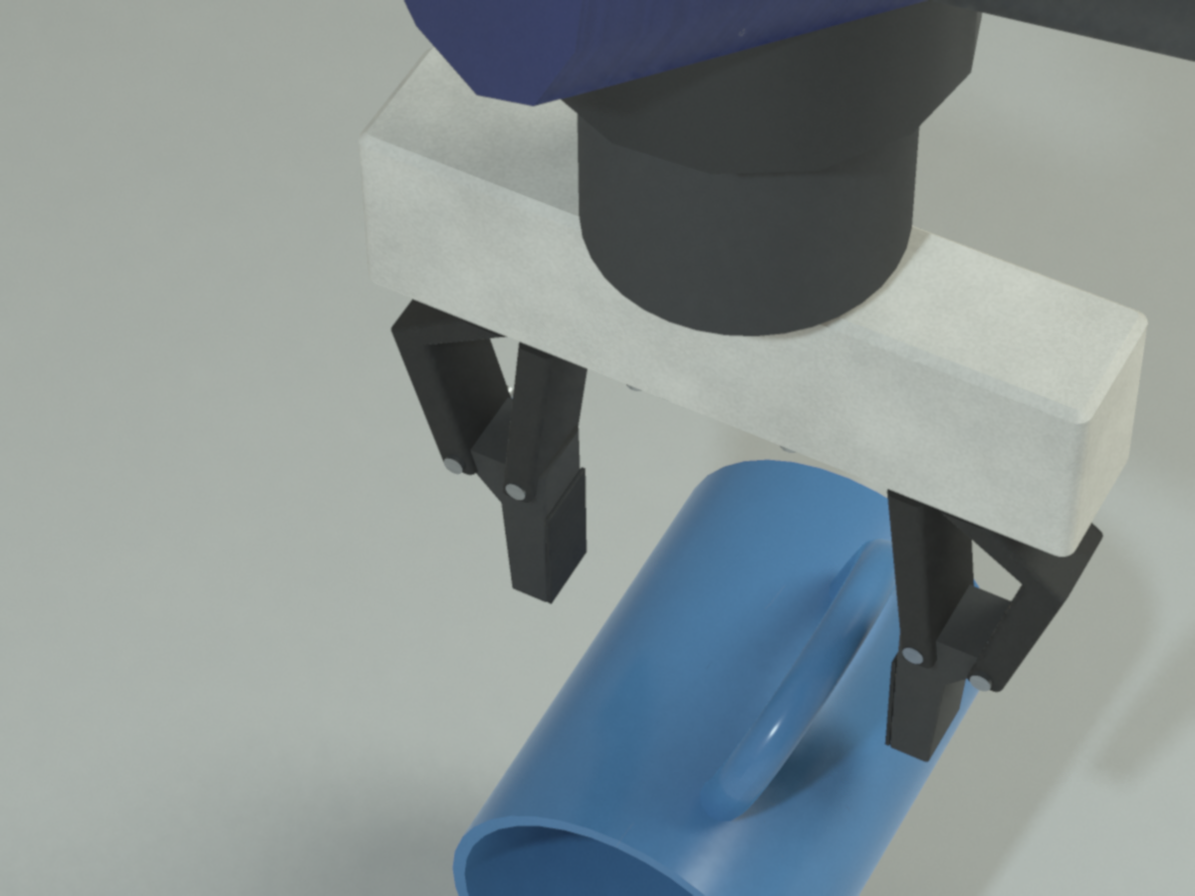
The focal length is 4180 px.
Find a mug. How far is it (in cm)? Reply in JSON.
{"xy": [721, 713], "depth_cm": 89.1}
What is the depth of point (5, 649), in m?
1.088
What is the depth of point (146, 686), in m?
1.076
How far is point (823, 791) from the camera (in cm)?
89.3
